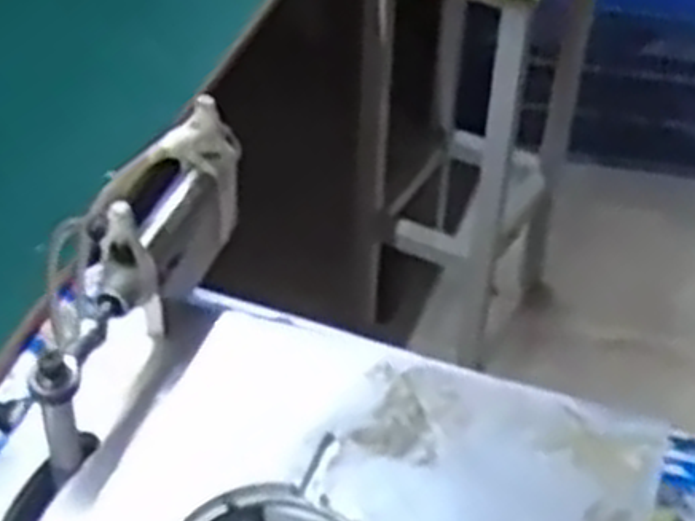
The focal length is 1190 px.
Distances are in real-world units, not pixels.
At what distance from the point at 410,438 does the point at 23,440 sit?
0.19 meters

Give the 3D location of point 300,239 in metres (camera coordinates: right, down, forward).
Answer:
(-0.068, -0.026, 1.665)

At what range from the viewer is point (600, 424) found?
1.924 ft

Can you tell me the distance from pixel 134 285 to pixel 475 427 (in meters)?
0.18

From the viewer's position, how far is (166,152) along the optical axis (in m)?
0.62

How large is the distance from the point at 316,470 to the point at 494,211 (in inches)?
44.69

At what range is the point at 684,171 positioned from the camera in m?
2.16

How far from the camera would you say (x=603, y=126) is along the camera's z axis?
84.98 inches

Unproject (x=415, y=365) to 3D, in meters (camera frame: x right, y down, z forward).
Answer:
(0.034, 0.055, 0.615)

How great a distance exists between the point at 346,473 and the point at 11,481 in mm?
160

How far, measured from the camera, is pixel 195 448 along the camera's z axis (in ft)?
1.88

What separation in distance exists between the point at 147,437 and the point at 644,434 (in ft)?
0.80

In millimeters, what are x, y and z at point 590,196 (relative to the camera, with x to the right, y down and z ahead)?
(420, -105, 2166)

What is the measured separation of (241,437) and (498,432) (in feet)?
0.41

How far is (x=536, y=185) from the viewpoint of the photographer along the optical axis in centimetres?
181.1

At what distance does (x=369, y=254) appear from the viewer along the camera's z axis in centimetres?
173.3

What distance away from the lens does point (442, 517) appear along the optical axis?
1.775 ft

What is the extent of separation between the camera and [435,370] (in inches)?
24.11
